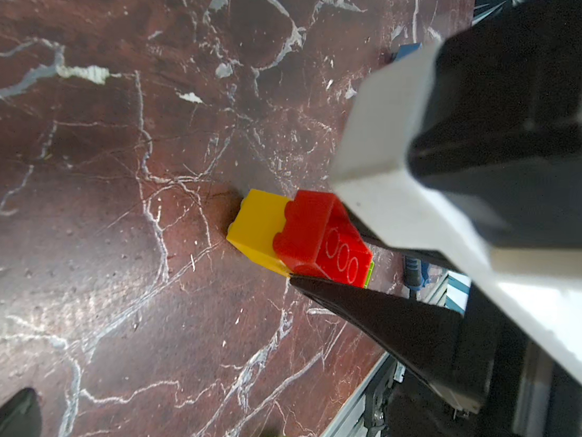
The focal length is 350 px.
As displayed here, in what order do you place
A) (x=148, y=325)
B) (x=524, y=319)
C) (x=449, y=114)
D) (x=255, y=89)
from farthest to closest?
(x=255, y=89), (x=148, y=325), (x=524, y=319), (x=449, y=114)

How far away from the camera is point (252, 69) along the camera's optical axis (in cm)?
20.0

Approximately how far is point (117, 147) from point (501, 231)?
5.04 inches

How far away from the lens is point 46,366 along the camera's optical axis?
123 mm

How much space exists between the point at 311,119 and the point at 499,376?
18.5 cm

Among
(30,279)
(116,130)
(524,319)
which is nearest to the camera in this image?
(524,319)

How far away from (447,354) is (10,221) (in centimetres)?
14.9

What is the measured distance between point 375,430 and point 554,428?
421mm

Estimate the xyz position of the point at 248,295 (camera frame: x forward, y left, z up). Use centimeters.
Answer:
(23.1, 2.9, -4.7)

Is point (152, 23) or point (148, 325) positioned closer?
point (152, 23)

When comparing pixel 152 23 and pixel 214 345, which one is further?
pixel 214 345

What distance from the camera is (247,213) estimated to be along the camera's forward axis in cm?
19.7

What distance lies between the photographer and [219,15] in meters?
0.172

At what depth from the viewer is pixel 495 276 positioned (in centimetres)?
7.9

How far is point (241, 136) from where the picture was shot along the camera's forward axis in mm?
201

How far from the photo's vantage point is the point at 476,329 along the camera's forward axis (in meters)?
0.125

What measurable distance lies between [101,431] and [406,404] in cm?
13.4

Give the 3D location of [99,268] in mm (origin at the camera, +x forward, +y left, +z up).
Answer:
(137, 80, -20)

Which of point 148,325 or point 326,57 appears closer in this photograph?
point 148,325

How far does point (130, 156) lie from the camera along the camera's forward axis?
0.463ft

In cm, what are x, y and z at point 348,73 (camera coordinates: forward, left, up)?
(30.3, -4.4, 11.3)

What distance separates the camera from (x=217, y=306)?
0.207 metres

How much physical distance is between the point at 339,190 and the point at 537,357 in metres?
0.085
